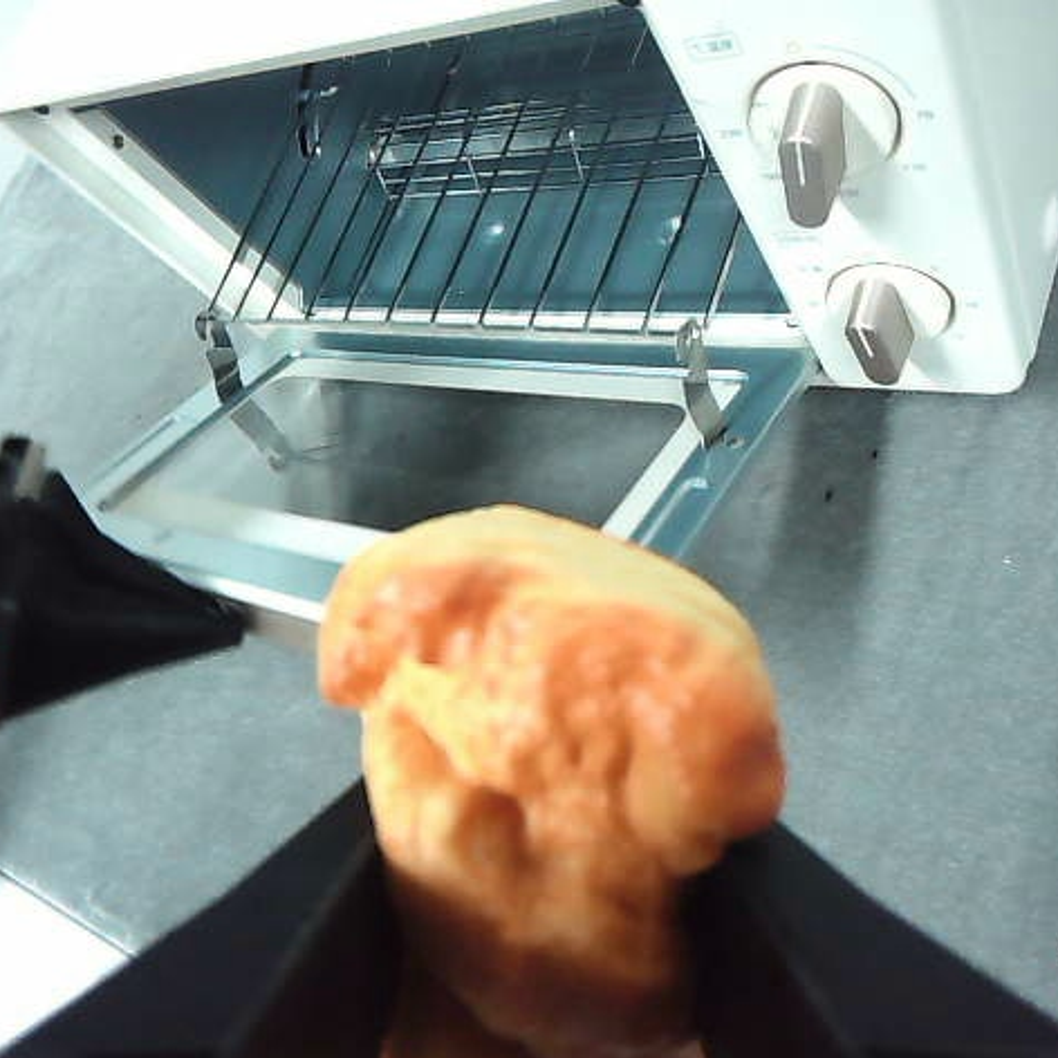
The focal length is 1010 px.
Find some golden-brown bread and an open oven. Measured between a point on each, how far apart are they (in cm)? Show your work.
Golden-brown bread: pixel (552, 752), depth: about 8.5 cm
Open oven: pixel (967, 135), depth: about 23.8 cm
Offset in the image plane: about 15.0 cm
Depth offset = 23.8 - 8.5 = 15.3 cm
Distance = sqrt(offset in the image plane^2 + depth offset^2) = sqrt(15.0^2 + 15.3^2) = 21.4 cm
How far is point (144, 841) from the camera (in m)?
0.467
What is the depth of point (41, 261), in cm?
77.2
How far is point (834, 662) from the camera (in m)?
0.347
